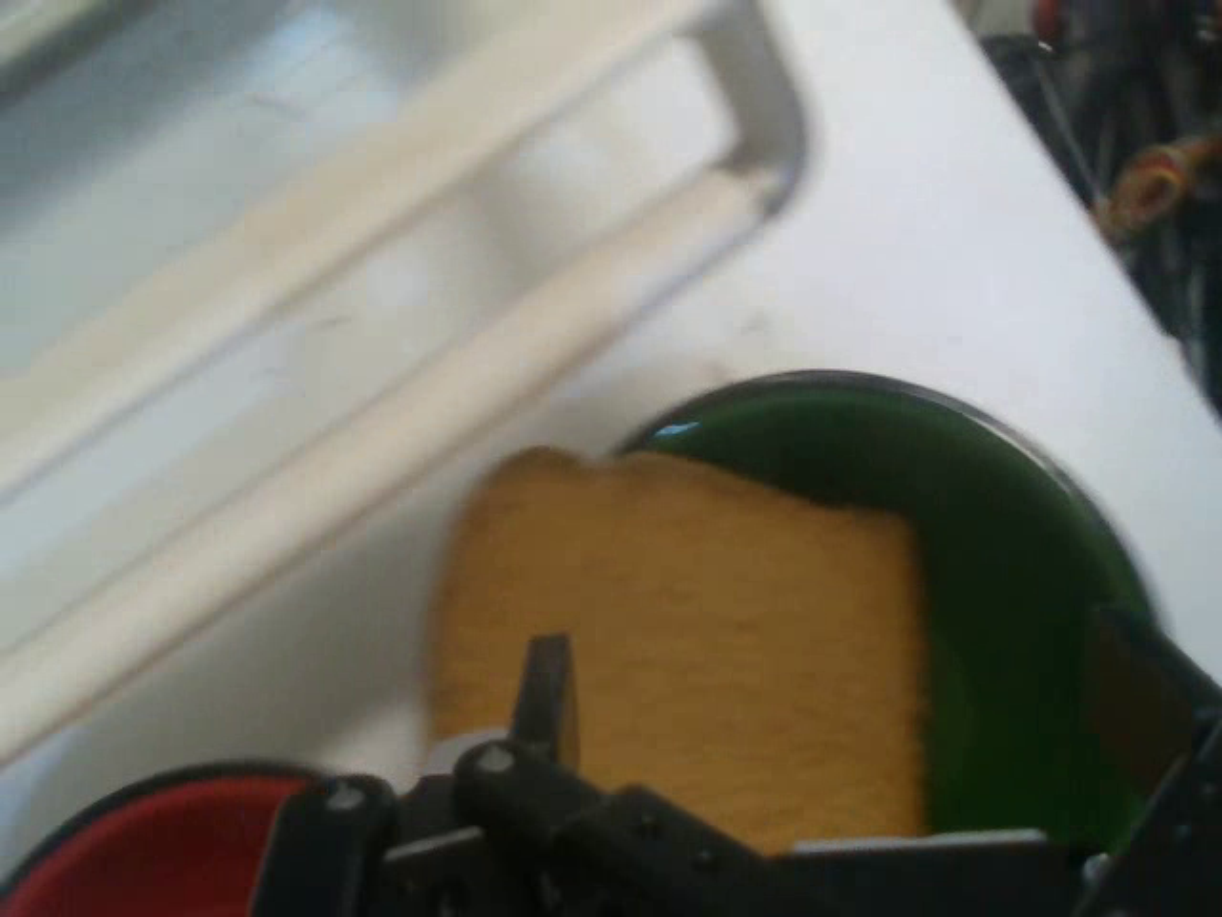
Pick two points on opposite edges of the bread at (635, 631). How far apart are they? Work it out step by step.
Real span ≈ 12.7 cm
Endpoints: (442, 579), (925, 709)
Span in the image = √((925 - 442)² + (709 - 579)²) = 500 px
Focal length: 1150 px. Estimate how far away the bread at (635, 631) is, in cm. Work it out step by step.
Distance = focal length · real span / span in the image = 1150 · 12.7 / 500 = 29.2 cm
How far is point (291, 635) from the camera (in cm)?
35.4
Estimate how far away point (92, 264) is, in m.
0.400
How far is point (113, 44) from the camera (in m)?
0.421
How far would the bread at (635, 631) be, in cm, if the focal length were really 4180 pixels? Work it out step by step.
Distance = focal length · real span / span in the image = 4180 · 12.7 / 500 = 106.2 cm
